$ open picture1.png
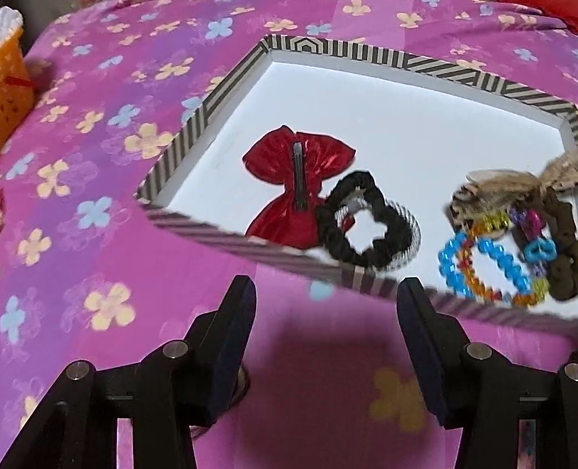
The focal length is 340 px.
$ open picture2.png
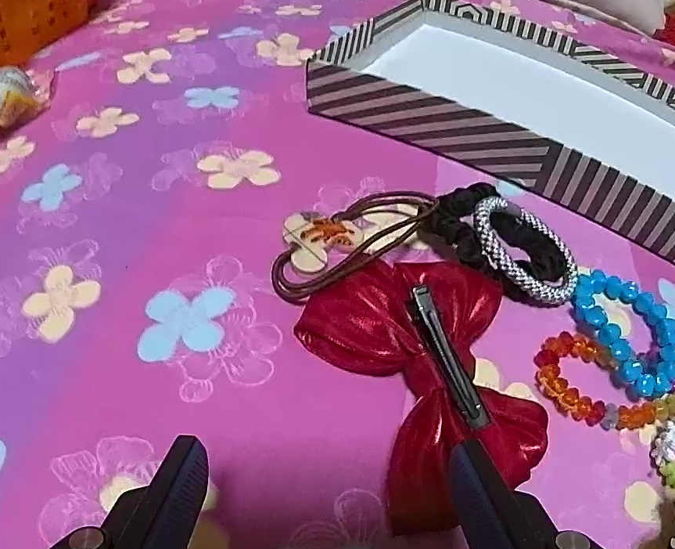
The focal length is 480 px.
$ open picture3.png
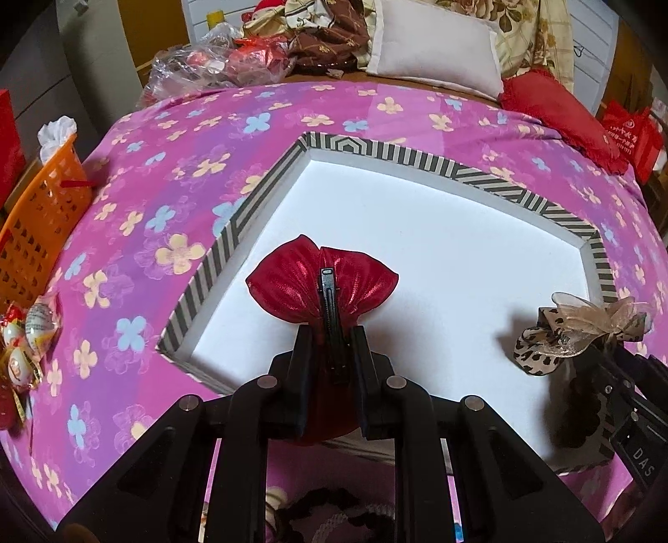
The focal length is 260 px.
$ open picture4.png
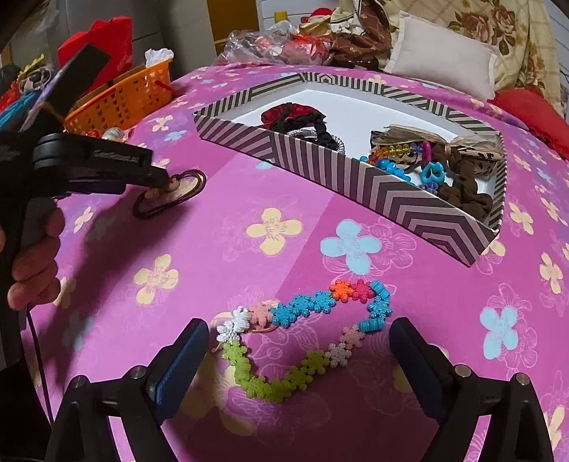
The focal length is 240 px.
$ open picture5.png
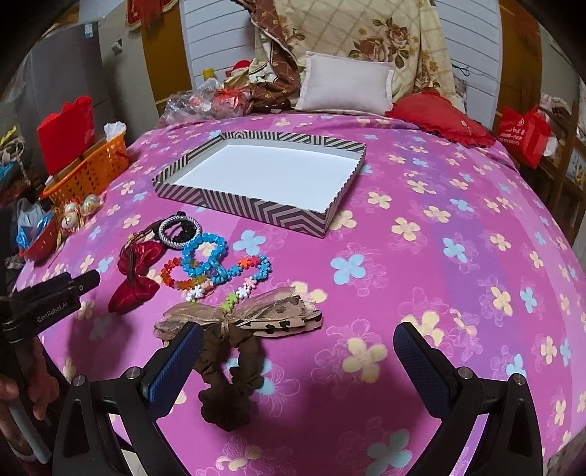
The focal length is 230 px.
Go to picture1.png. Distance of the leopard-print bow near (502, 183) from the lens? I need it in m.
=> 0.194 m.
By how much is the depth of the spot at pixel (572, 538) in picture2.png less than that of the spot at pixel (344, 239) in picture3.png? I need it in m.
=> 0.128 m.
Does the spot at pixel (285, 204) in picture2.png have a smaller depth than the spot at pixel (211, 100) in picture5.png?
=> Yes.
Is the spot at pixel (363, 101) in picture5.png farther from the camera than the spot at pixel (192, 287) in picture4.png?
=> Yes.
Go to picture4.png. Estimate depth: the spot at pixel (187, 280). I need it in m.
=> 0.145 m.
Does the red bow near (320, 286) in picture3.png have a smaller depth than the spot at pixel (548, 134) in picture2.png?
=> Yes.
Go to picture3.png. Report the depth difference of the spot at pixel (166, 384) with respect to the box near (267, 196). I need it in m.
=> -0.054 m.
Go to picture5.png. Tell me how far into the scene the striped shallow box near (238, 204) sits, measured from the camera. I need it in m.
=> 0.272 m.
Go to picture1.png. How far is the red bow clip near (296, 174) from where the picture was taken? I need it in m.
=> 0.230 m.
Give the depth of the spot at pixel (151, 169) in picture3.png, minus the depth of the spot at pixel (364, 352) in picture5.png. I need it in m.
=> 0.114 m.
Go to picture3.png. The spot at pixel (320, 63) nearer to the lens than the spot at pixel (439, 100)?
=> No.
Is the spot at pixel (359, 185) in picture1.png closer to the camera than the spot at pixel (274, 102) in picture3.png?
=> Yes.
